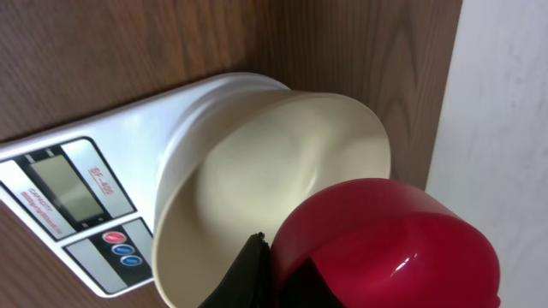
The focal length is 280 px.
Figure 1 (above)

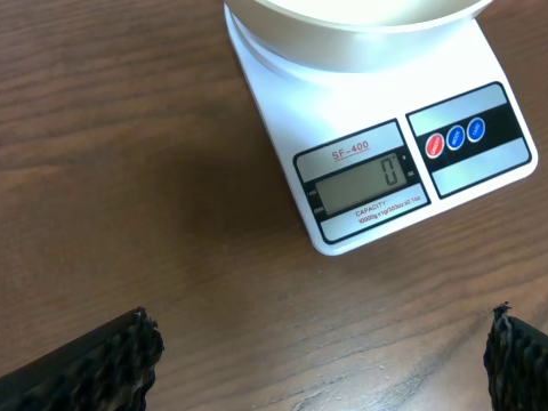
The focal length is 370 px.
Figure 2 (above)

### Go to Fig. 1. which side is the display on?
left

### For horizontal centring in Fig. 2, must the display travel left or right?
left

